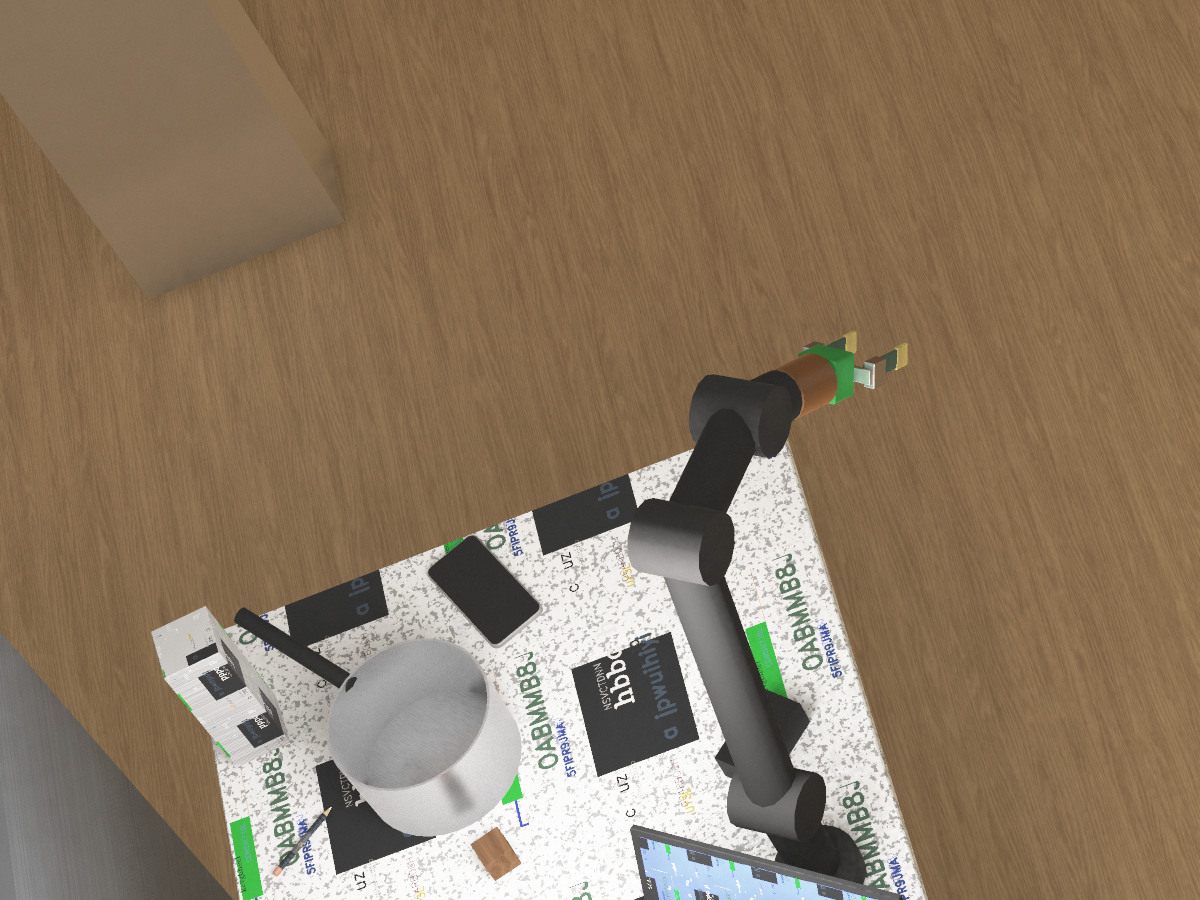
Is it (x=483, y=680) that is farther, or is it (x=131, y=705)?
(x=131, y=705)

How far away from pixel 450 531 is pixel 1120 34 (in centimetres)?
120.5

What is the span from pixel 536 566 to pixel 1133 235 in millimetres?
1207

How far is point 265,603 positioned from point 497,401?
0.444m

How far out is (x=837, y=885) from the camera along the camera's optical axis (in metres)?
4.041

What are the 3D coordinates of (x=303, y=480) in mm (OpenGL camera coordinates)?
(-431, -44, -5671)

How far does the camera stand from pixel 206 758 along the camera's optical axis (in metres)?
5.448

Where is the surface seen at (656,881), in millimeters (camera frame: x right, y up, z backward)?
(61, -464, -4190)

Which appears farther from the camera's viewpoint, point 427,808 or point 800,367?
point 427,808

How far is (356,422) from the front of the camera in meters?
5.700

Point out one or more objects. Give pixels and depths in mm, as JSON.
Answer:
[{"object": "box", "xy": [220, 686], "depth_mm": 4505}, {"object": "pencil", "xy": [301, 842], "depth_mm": 4527}]

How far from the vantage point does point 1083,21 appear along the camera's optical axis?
5.666m

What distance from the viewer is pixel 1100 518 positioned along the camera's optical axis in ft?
16.985

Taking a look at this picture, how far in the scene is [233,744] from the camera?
15.067 feet

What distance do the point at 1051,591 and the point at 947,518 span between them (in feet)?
0.650

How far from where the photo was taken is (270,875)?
452.4 centimetres

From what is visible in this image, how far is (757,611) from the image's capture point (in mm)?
4504
